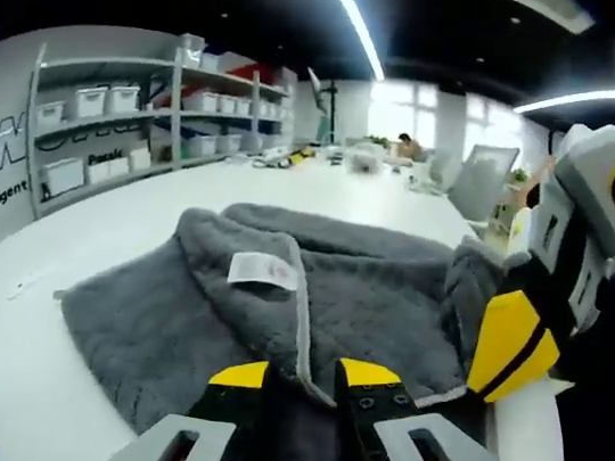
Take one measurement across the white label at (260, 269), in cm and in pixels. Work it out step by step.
True size ≈ 5.1 cm
Opposite edges: (230, 266), (296, 274)
Size in the image = √((296 - 230)² + (274 - 266)²) = 66 px
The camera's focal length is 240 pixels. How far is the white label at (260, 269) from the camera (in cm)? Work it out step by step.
Depth = focal length × true size / size in the image = 240 × 5.1 / 66 = 18.5 cm
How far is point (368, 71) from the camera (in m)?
4.238
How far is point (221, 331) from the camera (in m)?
0.152
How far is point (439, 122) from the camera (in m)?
4.426
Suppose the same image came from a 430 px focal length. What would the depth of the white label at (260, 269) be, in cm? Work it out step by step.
Depth = focal length × true size / size in the image = 430 × 5.1 / 66 = 33.2 cm
